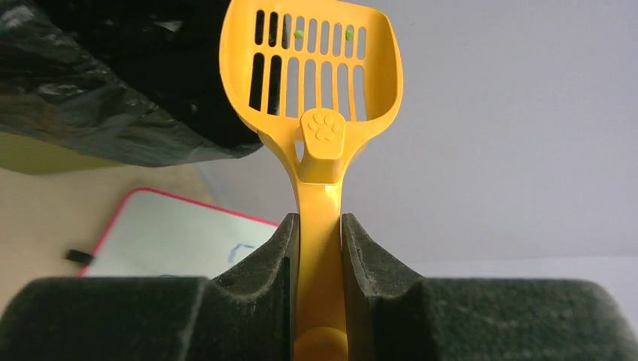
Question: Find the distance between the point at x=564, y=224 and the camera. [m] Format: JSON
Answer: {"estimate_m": 0.523}

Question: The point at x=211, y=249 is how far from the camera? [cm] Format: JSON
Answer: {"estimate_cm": 46.8}

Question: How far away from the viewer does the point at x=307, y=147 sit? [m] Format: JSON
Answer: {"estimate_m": 0.135}

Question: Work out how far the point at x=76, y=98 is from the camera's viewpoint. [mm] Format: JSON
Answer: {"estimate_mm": 179}

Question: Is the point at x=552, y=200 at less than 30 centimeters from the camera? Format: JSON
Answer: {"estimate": false}

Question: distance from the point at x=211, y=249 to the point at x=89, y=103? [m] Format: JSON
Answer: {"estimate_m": 0.317}

